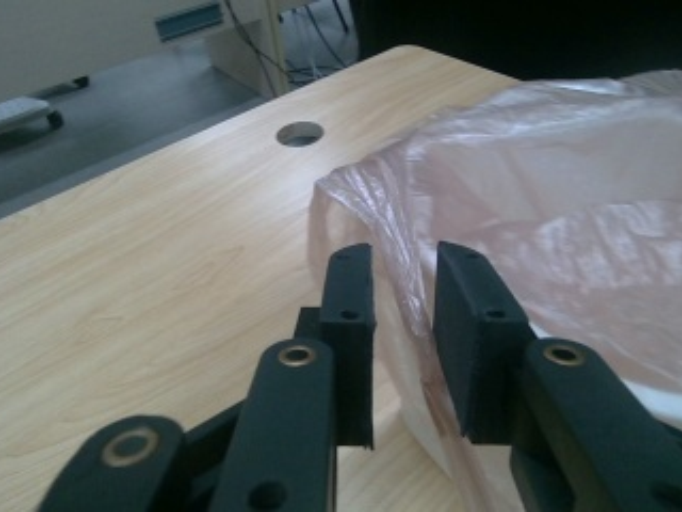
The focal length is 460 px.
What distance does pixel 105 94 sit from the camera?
1.956 metres

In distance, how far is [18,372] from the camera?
0.991ft

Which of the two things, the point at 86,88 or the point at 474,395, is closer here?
the point at 474,395

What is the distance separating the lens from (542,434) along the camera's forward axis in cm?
6.3

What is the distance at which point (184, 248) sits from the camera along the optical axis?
0.373m

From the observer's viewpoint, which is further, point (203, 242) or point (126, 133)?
point (126, 133)

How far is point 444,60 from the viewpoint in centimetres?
58.2

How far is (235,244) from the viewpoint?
1.219 ft

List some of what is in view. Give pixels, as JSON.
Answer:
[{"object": "pink plastic liner", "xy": [587, 193]}]

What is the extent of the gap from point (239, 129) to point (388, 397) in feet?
1.139

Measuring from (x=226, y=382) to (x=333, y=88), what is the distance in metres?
0.388

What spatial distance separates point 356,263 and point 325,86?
50.3cm

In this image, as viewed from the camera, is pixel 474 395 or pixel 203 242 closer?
pixel 474 395

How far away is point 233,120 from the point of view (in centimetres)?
51.3

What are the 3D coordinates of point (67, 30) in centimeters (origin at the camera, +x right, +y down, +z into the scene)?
(-73.2, -60.2, 125.5)

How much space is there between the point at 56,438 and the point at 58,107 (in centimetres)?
202.5

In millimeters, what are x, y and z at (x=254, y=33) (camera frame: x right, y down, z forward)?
(-300, -780, 1624)

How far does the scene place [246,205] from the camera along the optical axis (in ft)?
1.333
